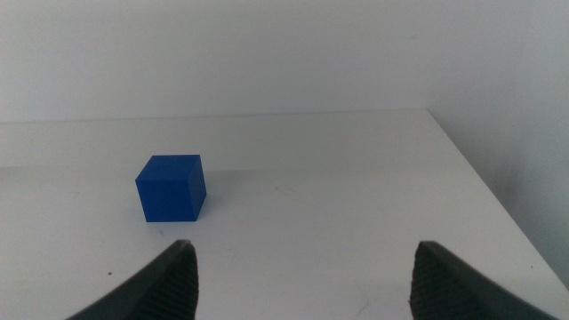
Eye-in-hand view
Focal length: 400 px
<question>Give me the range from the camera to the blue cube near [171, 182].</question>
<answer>About 38.8 centimeters from the camera.</answer>
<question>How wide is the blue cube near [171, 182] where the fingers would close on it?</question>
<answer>Maybe 6.9 centimeters.</answer>
